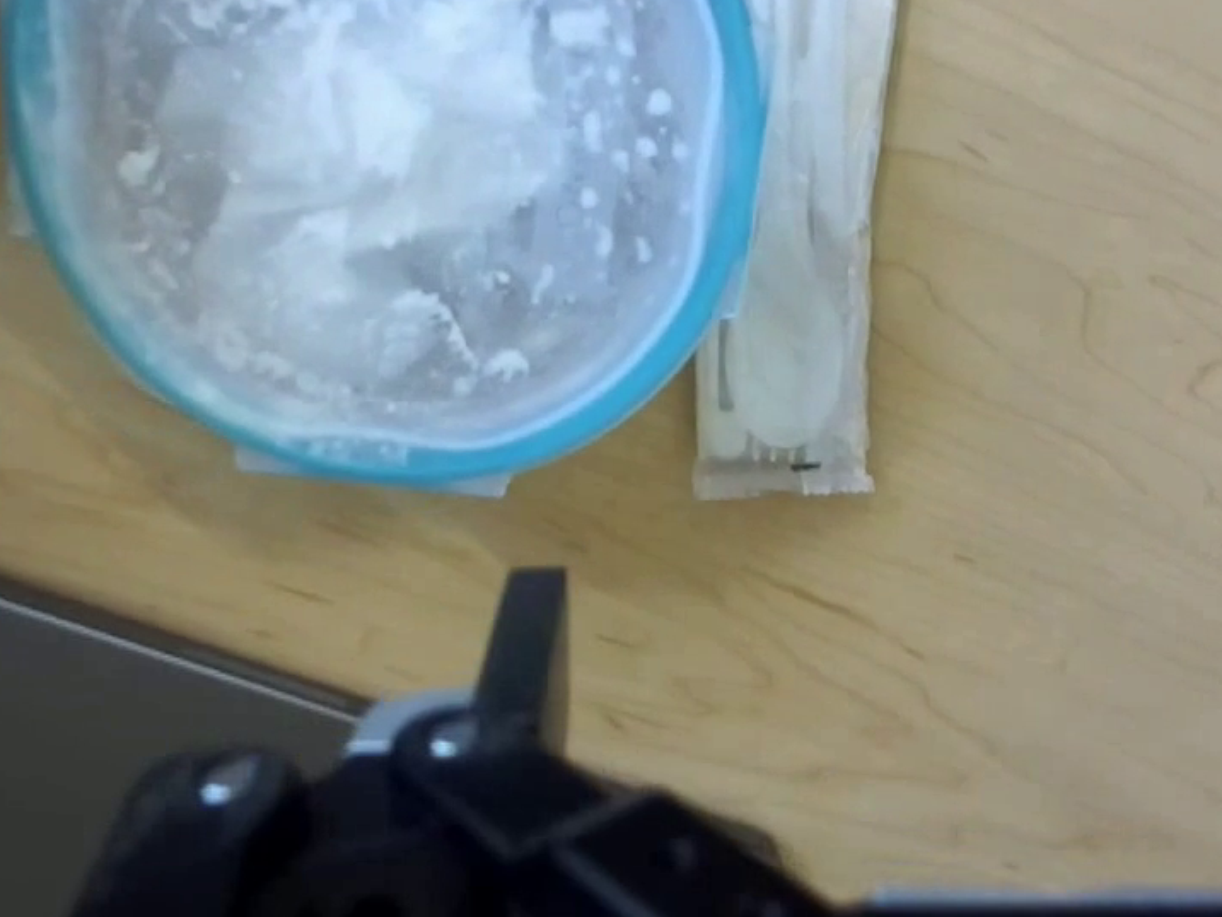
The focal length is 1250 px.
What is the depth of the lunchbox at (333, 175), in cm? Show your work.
True size ≈ 16.1 cm
Edges: (14, 175), (758, 175)
Size in the image = 758 − 14 = 744 px
Depth = focal length × true size / size in the image = 1250 × 16.1 / 744 = 27.0 cm
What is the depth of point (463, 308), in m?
0.288
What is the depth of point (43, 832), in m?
0.406
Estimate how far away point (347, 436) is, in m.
0.289
